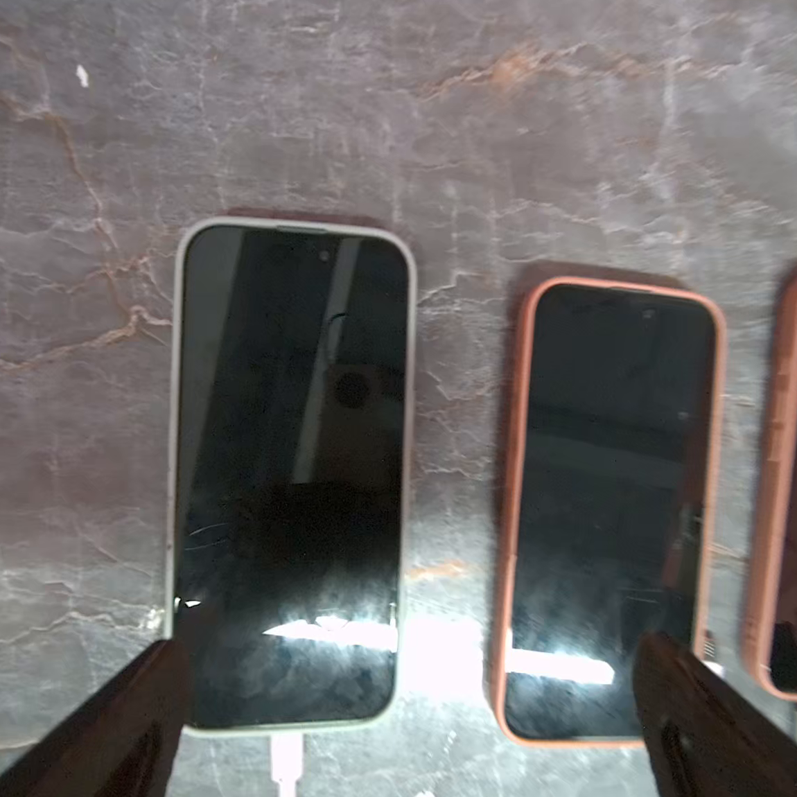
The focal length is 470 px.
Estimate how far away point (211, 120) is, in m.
0.155
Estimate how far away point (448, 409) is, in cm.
16.5
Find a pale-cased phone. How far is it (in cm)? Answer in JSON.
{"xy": [290, 470], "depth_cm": 15.0}
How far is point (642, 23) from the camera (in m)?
0.177
